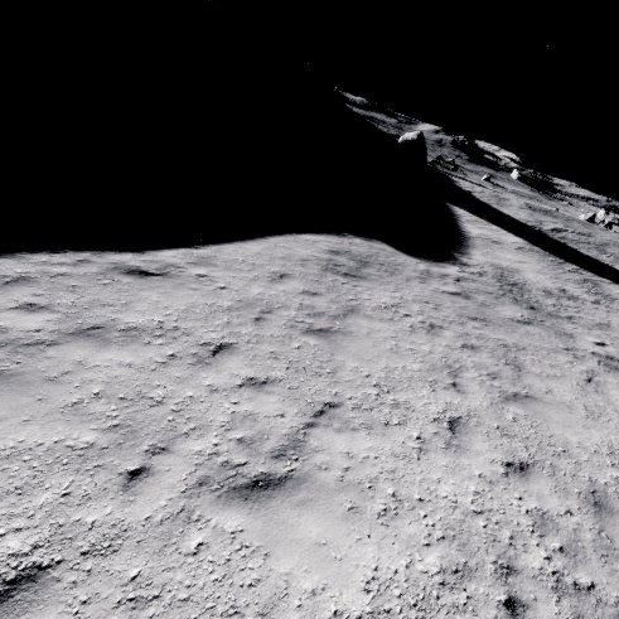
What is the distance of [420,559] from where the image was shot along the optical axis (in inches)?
179

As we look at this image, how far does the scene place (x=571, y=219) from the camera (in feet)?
129

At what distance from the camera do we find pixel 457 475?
579 cm

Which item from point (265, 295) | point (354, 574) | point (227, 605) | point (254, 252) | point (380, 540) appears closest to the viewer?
point (227, 605)

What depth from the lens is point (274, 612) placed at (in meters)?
3.82

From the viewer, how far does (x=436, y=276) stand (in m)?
15.2

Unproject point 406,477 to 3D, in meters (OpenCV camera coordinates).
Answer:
(1.29, 2.19, 5.57)

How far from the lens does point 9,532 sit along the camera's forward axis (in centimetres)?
396

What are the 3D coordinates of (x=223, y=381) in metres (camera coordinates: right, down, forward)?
(-1.35, 1.10, 6.49)

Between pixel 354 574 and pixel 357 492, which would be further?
pixel 357 492

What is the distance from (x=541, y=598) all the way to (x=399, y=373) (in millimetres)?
3948

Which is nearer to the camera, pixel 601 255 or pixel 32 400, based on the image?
pixel 32 400

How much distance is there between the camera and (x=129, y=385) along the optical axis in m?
5.96

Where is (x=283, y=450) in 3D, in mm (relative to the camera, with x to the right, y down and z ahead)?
(-349, 1835, 5531)

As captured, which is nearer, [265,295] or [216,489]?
[216,489]

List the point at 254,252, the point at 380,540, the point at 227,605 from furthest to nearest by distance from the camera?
the point at 254,252 > the point at 380,540 > the point at 227,605

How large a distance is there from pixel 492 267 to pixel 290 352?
609 inches

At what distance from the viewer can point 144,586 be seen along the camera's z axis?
3785 millimetres

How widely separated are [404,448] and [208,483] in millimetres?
2815

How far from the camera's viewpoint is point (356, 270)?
1300cm

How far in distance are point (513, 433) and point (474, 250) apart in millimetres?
17361

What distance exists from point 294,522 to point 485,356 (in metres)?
6.88

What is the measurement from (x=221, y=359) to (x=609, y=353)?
12407 mm
